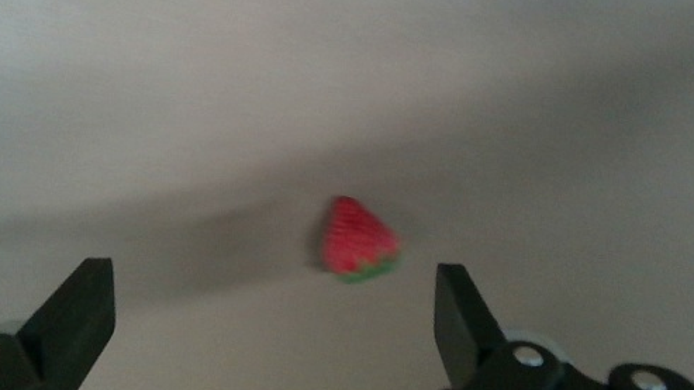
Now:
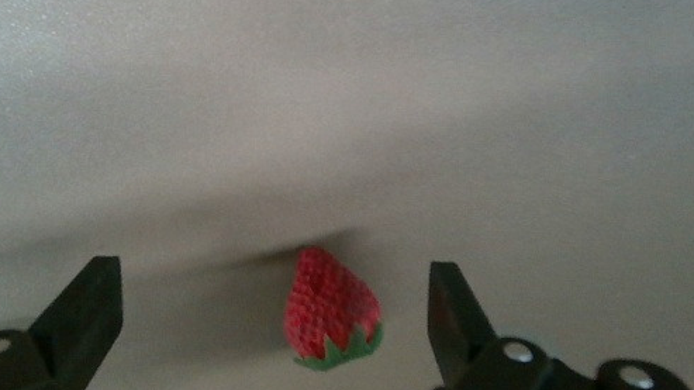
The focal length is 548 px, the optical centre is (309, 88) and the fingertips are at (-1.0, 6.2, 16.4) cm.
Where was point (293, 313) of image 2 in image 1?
[330, 241]
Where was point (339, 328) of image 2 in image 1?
[368, 253]
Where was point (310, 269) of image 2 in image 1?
[344, 211]
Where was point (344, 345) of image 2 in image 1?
[371, 265]
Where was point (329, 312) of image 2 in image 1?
[360, 240]
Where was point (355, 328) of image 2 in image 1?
[381, 253]
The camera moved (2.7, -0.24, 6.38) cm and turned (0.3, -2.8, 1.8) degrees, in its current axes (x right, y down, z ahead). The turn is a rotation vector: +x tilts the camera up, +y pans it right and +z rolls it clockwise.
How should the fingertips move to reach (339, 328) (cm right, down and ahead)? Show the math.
In image 1: (368, 253)
Lens distortion: small
With the camera's turn undone = (368, 253) rotated by (-0.3, 2.8, -1.8) degrees = (401, 255)
Disparity in y = 255 - 328 = -73 px
Pixels from centre = 255 - 88 = 167 px
Depth = (focal length · move down - pixels from centre · move ahead) / disparity = (548 · (-0.24) - 167 · 6.38) / (-73) = (-131.52 - 1065.46) / (-73) = -1196.98 / (-73) = 16.4 cm
Right of the camera = (x - centre x) · depth / focal length = (339 - 309) · 16.4 / 548 = 0.9 cm
Down from the camera = (y - centre y) · depth / focal length = (328 - 88) · 16.4 / 548 = 7.2 cm
From the fingertips = (right, down, depth) - fingertips = (0.9, 7.2, 16.4) - (-1.0, 6.2, 16.4) = (1.9, 1.0, 0.0) cm
Between the fingers? maybe
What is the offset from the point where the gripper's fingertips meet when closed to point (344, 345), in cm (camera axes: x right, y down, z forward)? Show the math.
In image 1: (371, 265)
Lens distortion: small
With the camera's turn undone = (371, 265) rotated by (-0.3, 2.8, -1.8) degrees = (404, 267)
Disparity in y = 267 - 345 = -78 px
Pixels from centre = 267 - 88 = 179 px
Depth = (focal length · move down - pixels from centre · move ahead) / disparity = (548 · (-0.24) - 179 · 6.38) / (-78) = (-131.52 - 1142.02) / (-78) = -1273.54 / (-78) = 16.3 cm
Right of the camera = (x - centre x) · depth / focal length = (344 - 309) · 16.3 / 548 = 1.0 cm
Down from the camera = (y - centre y) · depth / focal length = (345 - 88) · 16.3 / 548 = 7.6 cm
From the fingertips = (right, down, depth) - fingertips = (1.0, 7.6, 16.3) - (-1.0, 6.2, 16.4) = (2.0, 1.4, -0.1) cm
Between the fingers? maybe
